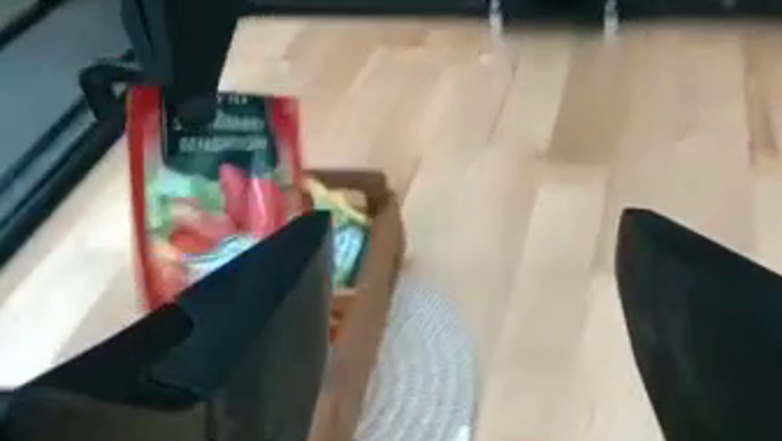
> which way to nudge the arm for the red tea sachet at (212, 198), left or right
left
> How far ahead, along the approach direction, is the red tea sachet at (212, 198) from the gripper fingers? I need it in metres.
0.110
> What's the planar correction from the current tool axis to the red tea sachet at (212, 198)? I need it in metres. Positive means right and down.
-0.065, 0.045
